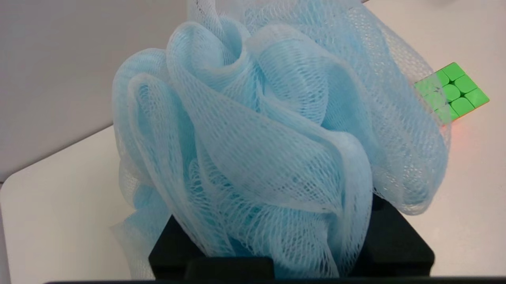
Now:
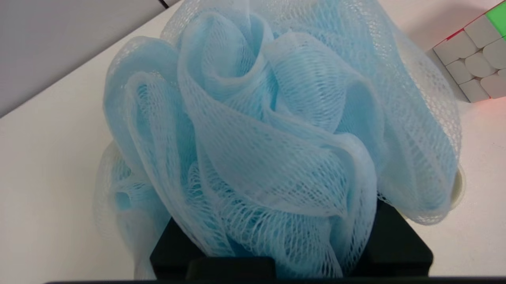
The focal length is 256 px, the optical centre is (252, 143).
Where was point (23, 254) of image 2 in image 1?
[103, 224]
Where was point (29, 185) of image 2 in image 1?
[116, 176]
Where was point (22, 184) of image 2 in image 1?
[111, 174]
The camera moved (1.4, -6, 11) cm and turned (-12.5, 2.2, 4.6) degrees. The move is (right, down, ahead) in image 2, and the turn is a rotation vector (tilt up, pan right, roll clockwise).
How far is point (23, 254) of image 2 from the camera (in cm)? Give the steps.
Same point in image 1: (103, 224)
Lens distortion: small
With the camera's turn undone = (103, 224) rotated by (12.5, -2.2, -4.6) degrees = (102, 178)
Parallax in x = 102 - 23 = 79 px
Pixels from centre = 102 - 252 = -150 px
Depth = (focal length * move right - pixels from centre * move ahead) / parallax = (256 * 1.4 - (-150) * 11) / 79 = (358.4 - (-1650)) / 79 = 2008.4 / 79 = 25.4 cm
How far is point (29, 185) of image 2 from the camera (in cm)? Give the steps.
Same point in image 1: (116, 176)
Lens distortion: small
With the camera's turn undone = (116, 176) rotated by (12.5, -2.2, -4.6) degrees = (105, 131)
Parallax in x = 105 - 29 = 76 px
Pixels from centre = 105 - 252 = -147 px
Depth = (focal length * move right - pixels from centre * move ahead) / parallax = (256 * 1.4 - (-147) * 11) / 76 = (358.4 - (-1617)) / 76 = 1975.4 / 76 = 26.0 cm
